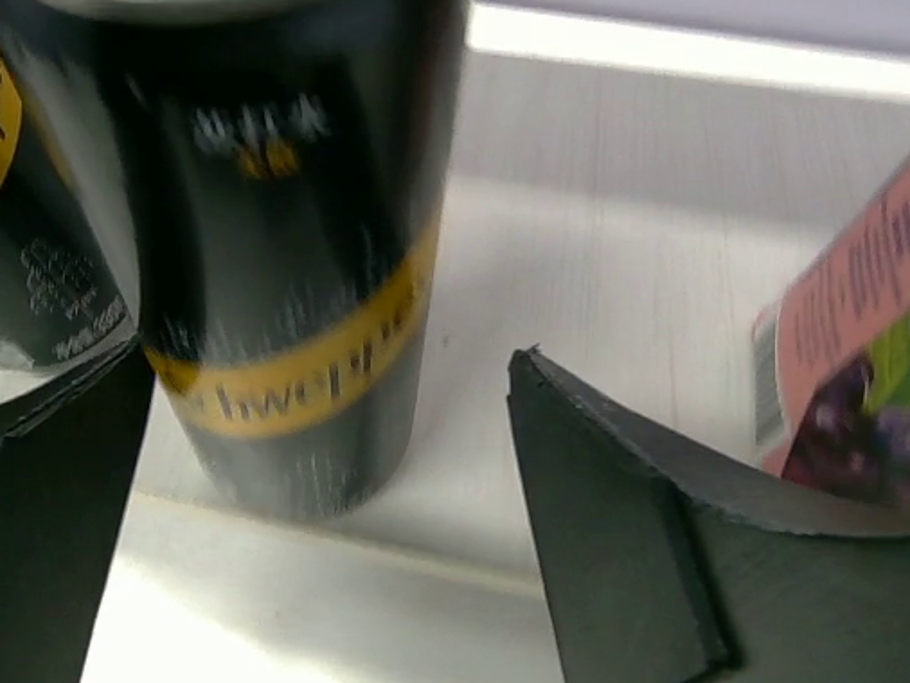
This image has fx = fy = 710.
The gap from the gripper tips to the can at (229, 20) is around 0.10m.
